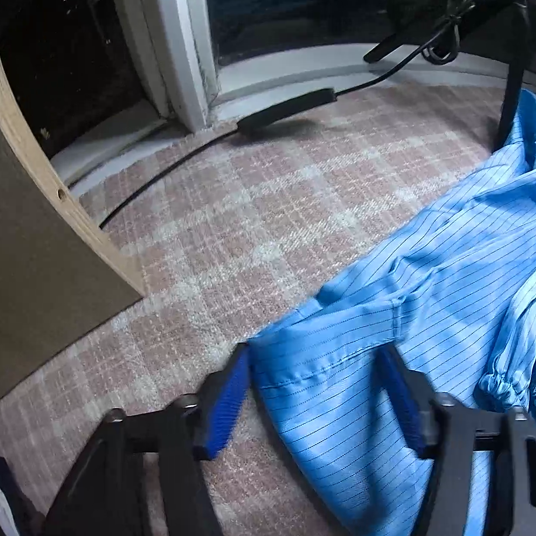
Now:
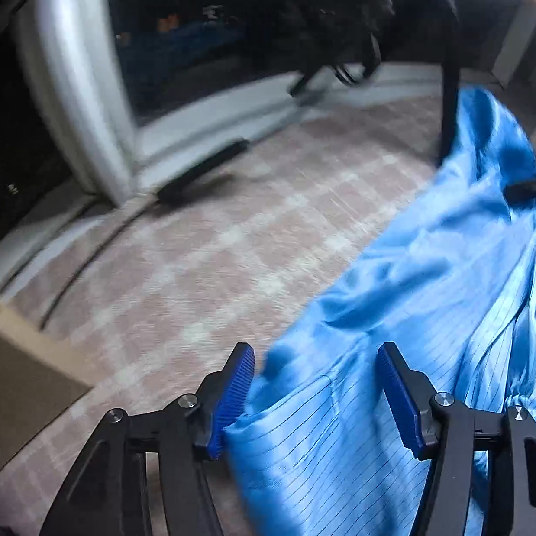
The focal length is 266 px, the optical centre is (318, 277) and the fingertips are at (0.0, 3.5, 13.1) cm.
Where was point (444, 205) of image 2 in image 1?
[496, 184]
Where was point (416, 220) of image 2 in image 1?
[472, 190]
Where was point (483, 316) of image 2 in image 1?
[527, 279]
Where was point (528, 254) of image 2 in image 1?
out of view
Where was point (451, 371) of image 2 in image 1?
[495, 320]
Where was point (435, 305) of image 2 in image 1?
[491, 259]
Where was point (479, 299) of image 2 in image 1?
[525, 264]
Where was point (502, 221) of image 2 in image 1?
out of view
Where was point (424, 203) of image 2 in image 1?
[478, 179]
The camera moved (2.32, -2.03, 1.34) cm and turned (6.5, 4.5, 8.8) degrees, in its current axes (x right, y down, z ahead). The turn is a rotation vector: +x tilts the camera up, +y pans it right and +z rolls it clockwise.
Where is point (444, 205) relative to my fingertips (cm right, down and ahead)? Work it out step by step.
Match in image 1: (496, 184)
Lens distortion: too large to triangulate
Depth by eye ≈ 15.5 cm
Right of the camera ≈ 8.2 cm
Down from the camera ≈ -4.8 cm
From the fingertips = (right, down, depth) - fingertips = (8.2, -4.8, 15.5) - (0.0, 3.5, 13.1) = (8.2, -8.3, 2.4) cm
Would the fingertips close on that exact spot? no
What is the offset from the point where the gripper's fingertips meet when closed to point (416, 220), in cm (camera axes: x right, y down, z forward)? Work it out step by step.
Match in image 1: (472, 190)
Lens distortion: too large to triangulate
Depth by eye ≈ 15.0 cm
Right of the camera ≈ 5.9 cm
Down from the camera ≈ -3.5 cm
From the fingertips = (right, down, depth) - fingertips = (5.9, -3.5, 15.0) - (0.0, 3.5, 13.1) = (5.9, -7.0, 1.9) cm
Would the fingertips close on that exact spot? no
